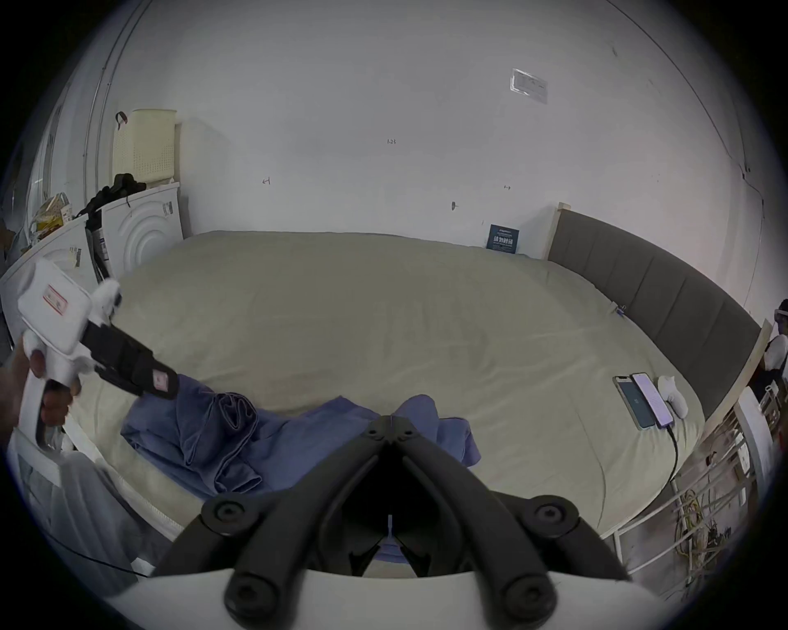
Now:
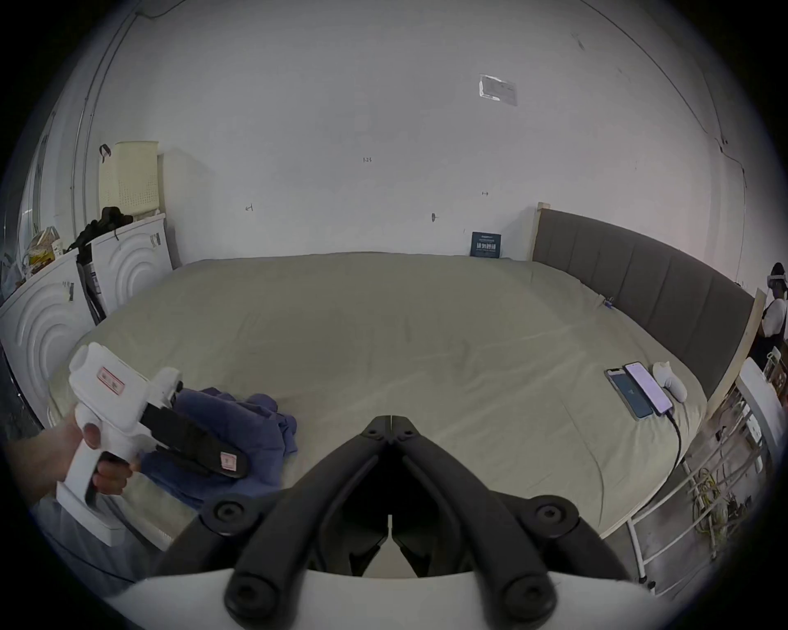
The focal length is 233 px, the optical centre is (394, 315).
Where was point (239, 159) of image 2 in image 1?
[259, 132]
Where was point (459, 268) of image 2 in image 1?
[477, 260]
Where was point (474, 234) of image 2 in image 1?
[492, 227]
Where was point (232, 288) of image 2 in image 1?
[244, 260]
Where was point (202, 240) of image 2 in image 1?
[216, 211]
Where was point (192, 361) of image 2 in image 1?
[198, 333]
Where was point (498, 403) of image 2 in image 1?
[511, 398]
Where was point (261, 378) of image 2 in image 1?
[272, 353]
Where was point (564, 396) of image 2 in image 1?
[574, 397]
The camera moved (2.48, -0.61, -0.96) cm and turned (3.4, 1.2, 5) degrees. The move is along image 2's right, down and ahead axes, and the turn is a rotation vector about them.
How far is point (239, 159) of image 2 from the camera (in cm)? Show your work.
Match in image 1: (259, 132)
Lens distortion: too large to triangulate
Depth by eye ~ 86.7 cm
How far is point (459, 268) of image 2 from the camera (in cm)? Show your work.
Match in image 1: (477, 260)
Lens distortion: small
Without the rotation = (477, 260) rotated by (-3.4, -1.2, -5) degrees = (466, 268)
Shift in x = 466 - 459 = 7 px, too small to triangulate
Depth by eye ~ 89.4 cm
